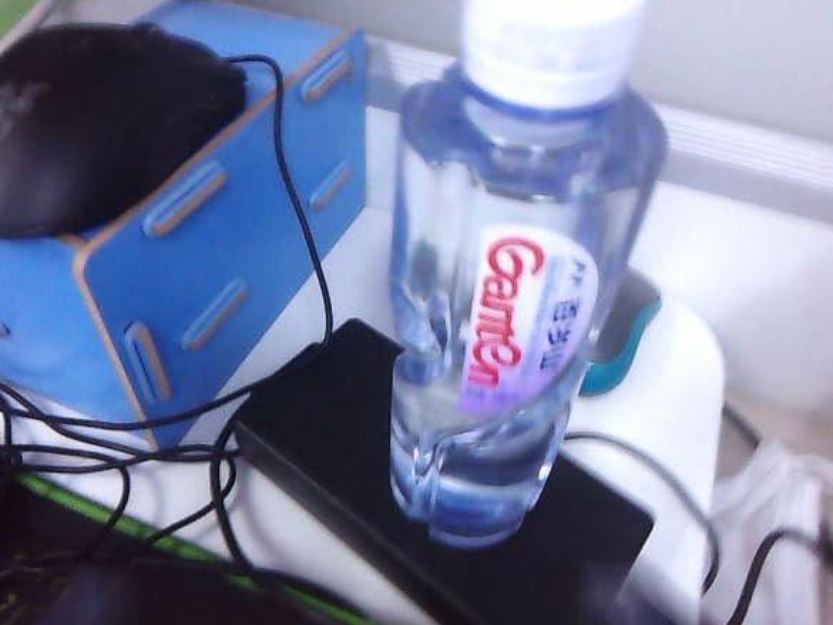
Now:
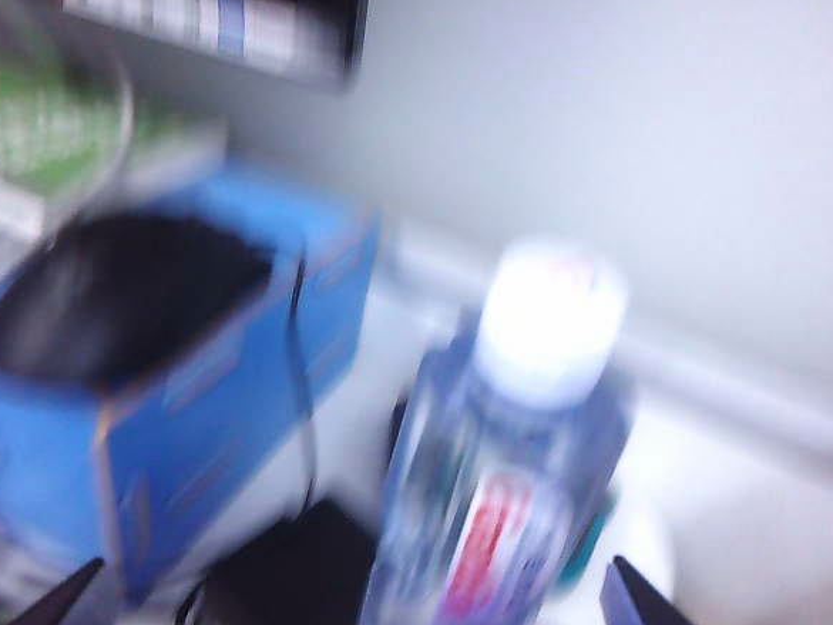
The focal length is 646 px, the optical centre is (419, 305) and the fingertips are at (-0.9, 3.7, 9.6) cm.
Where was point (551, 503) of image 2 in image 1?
[578, 232]
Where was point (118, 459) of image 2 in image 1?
[107, 288]
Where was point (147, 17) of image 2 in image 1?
out of view
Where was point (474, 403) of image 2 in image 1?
[473, 130]
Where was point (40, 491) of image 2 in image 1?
[46, 351]
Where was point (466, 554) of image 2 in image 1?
[484, 312]
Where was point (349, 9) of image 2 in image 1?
out of view
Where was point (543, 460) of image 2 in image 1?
[565, 183]
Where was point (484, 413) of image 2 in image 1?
[486, 139]
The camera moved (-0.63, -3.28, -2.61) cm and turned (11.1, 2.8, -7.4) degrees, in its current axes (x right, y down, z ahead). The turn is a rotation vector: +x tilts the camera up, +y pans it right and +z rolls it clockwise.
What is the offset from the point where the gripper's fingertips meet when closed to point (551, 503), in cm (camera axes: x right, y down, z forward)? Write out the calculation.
Match in image 1: (578, 232)
Lens distortion: small
Without the rotation = (578, 232) rotated by (-11.1, -2.8, 7.4) degrees = (545, 376)
Parallax in y = 376 - 503 = -127 px
Pixels from centre = 376 - 305 = 71 px
Depth = (focal length * move down - pixels from centre * move ahead) / parallax = (646 * (-3.28) - 71 * (-2.61)) / (-127) = (-2118.88 - (-185.31)) / (-127) = -1933.57 / (-127) = 15.2 cm
Right of the camera = (x - centre x) * depth / focal length = (551 - 419) * 15.2 / 646 = 3.1 cm
Down from the camera = (y - centre y) * depth / focal length = (503 - 305) * 15.2 / 646 = 4.7 cm
Offset = (right, down, depth) - fingertips = (3.1, 4.7, 15.2) - (-0.9, 3.7, 9.6) = (4.0, 1.0, 5.6) cm
Between the fingers? no
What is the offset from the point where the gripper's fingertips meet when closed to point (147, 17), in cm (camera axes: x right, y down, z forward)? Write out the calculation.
Match in image 1: out of view, so can't triangulate
Depth by eye ~ 27.9 cm
Right of the camera = (x - centre x) * depth / focal length = (147 - 419) * 27.9 / 646 = -11.7 cm
Down from the camera = (y - centre y) * depth / focal length = (17 - 305) * 27.9 / 646 = -12.4 cm
Offset = (right, down, depth) - fingertips = (-11.7, -12.4, 27.9) - (-0.9, 3.7, 9.6) = (-10.8, -16.1, 18.3) cm
Between the fingers? no
